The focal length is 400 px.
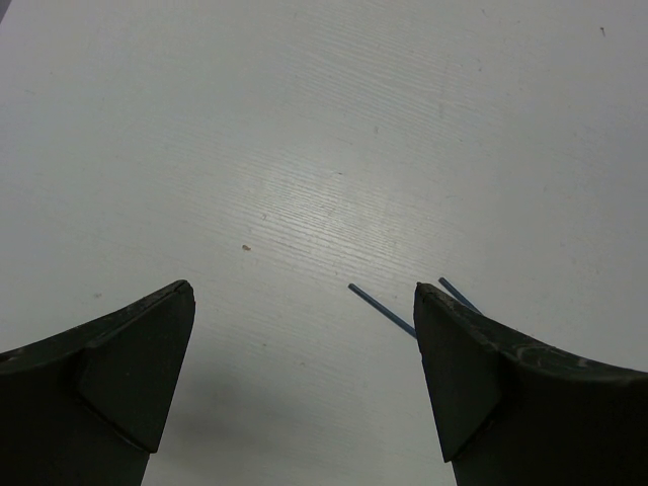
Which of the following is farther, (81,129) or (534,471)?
(81,129)

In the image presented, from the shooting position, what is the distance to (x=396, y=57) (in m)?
0.363

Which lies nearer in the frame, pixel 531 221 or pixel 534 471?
pixel 534 471

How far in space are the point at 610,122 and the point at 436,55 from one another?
181mm

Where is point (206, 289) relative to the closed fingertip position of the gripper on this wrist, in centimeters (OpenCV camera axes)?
(-8.3, 1.7, 17.1)

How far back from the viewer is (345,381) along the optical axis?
0.324 metres

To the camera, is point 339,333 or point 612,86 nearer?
point 339,333

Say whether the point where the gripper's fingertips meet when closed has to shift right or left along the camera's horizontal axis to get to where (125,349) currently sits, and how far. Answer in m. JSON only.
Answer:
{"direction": "left", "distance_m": 0.042}

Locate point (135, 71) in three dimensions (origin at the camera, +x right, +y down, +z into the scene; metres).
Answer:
(-0.154, -0.149, 0.335)

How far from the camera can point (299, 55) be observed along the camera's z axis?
0.353 metres

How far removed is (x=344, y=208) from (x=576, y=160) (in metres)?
0.228

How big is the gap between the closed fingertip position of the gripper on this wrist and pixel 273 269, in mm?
181

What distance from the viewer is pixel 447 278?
13.50 inches

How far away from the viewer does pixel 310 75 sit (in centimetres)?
35.1

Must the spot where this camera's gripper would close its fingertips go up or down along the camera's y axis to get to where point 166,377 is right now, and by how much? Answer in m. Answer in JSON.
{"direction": "down", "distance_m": 0.024}

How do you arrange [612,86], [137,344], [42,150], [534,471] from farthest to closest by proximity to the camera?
1. [612,86]
2. [42,150]
3. [137,344]
4. [534,471]

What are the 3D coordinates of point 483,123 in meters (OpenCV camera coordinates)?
(0.154, -0.114, 0.364)

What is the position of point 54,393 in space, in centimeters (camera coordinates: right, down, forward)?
(-4.8, 2.7, 7.2)

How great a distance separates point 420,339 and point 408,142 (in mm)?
253

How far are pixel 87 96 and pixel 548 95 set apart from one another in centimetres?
41.5

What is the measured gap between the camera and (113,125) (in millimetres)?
327

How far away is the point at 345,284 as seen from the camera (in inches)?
13.11

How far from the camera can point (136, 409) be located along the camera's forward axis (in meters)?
0.103

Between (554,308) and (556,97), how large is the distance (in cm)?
20.0

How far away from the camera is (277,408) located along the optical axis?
1.036ft

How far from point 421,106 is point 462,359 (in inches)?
12.17

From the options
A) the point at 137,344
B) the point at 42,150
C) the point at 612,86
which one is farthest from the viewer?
the point at 612,86
